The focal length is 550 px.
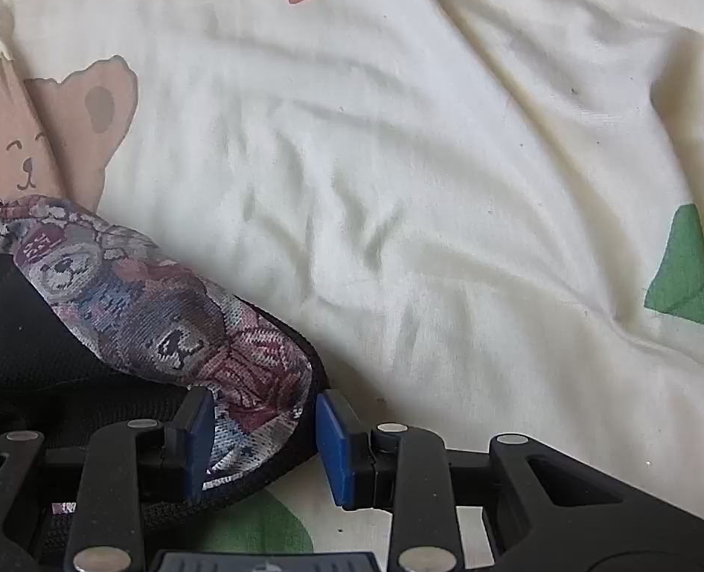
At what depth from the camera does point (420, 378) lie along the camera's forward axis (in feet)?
0.631

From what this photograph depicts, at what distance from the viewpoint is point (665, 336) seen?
0.547 feet

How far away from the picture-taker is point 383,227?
216 mm

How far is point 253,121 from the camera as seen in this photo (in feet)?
0.823

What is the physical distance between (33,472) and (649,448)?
0.565ft

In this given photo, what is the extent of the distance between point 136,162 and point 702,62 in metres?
0.274

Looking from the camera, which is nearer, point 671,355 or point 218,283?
point 671,355

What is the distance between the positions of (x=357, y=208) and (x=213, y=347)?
0.080 m

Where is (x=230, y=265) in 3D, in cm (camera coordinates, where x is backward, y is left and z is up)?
(-23.1, 5.1, 0.8)

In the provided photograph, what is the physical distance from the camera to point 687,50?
0.601 feet

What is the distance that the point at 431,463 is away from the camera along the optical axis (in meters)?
0.086

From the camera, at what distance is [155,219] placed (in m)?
0.251

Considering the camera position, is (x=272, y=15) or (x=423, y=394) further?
(x=272, y=15)

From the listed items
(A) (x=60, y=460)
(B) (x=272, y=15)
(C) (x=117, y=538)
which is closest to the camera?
(C) (x=117, y=538)

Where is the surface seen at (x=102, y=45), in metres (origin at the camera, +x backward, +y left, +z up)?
(-0.306, 0.156, 0.155)

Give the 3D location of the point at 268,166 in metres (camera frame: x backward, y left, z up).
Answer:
(-0.241, 0.037, 0.053)

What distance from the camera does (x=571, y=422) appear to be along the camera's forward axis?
170 millimetres

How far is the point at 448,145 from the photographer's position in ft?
0.706

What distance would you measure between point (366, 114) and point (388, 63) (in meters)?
0.028

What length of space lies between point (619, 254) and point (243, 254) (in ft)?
0.490

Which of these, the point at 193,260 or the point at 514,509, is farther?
the point at 193,260

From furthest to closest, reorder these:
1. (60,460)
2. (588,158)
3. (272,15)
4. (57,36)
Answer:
1. (57,36)
2. (272,15)
3. (588,158)
4. (60,460)

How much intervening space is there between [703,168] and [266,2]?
230 millimetres
